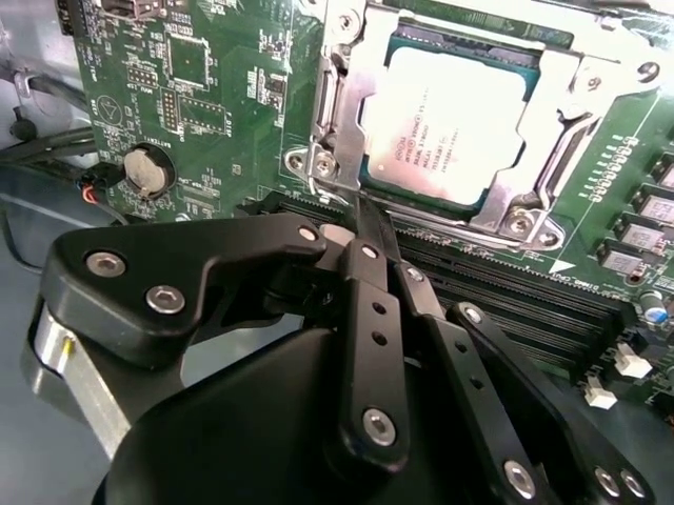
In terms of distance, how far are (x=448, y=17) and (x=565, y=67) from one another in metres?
0.034

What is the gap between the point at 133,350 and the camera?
0.069 metres

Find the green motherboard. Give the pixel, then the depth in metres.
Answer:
(210, 74), 0.150 metres

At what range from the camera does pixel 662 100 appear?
0.369 ft

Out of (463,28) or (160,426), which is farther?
(463,28)

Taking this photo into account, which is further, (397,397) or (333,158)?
(333,158)

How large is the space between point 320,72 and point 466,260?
0.086 metres

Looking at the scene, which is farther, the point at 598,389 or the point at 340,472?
the point at 598,389

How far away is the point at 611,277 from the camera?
146 mm

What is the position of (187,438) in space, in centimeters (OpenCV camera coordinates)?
(-2.1, 2.6, 5.8)

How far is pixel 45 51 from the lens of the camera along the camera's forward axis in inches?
7.29

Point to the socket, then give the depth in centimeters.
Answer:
(315, 112), 14.1 centimeters

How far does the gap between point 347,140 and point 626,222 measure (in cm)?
9.2

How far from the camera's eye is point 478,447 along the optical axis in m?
0.070

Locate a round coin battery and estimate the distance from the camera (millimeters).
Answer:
(146,168), 177 millimeters

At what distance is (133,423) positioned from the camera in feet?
0.204

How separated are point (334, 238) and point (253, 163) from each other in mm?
58

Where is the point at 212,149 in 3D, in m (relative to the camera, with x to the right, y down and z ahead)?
(-0.050, -0.040, 0.169)

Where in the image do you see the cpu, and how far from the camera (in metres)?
(449, 118), 0.125 metres

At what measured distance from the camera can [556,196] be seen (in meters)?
0.131

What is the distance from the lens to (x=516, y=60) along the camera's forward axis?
4.47 inches
